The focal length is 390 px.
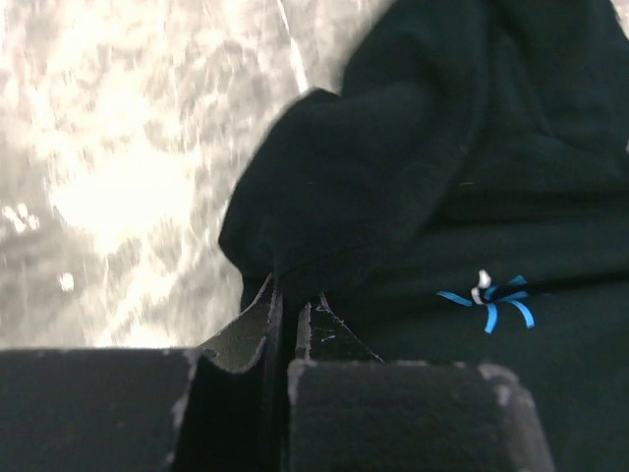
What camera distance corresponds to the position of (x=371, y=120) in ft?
0.565

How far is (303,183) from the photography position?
0.159 meters

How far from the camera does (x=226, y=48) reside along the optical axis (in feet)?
0.662

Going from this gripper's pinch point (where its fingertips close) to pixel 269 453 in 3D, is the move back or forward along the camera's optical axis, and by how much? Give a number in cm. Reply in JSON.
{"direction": "back", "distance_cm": 7.6}

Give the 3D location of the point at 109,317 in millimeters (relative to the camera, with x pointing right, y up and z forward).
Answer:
(-107, -41, 201)

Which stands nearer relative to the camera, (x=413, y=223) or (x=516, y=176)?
(x=413, y=223)

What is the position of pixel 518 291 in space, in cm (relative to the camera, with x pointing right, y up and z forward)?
(12.0, -3.1, 22.4)

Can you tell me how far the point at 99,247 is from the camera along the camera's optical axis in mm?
196

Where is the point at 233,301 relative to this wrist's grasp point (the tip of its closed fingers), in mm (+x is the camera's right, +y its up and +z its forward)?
(-39, -18, 68)

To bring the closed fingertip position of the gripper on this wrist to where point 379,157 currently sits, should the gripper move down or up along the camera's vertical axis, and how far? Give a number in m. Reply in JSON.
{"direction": "up", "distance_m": 0.053}

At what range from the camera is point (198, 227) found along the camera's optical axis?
0.682ft

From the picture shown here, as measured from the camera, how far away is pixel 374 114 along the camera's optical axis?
6.85 inches

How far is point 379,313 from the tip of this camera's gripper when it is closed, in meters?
0.067

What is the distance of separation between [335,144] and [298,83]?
0.226ft

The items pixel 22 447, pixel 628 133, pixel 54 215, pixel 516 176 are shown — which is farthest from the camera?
pixel 628 133

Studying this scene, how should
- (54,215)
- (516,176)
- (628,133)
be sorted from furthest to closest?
(628,133) → (516,176) → (54,215)

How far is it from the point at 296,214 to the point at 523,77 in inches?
6.61

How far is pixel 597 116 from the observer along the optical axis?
23.4 cm

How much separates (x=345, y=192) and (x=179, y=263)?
0.103m

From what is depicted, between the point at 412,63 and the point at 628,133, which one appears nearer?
the point at 412,63

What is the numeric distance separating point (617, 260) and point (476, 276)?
0.334 ft

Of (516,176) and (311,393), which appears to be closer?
(311,393)

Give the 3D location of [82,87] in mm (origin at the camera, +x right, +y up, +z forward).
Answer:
(-113, 74, 187)

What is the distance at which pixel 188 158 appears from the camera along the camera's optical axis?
0.666ft

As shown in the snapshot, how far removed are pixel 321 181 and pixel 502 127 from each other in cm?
12.1

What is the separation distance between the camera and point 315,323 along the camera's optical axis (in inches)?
3.76
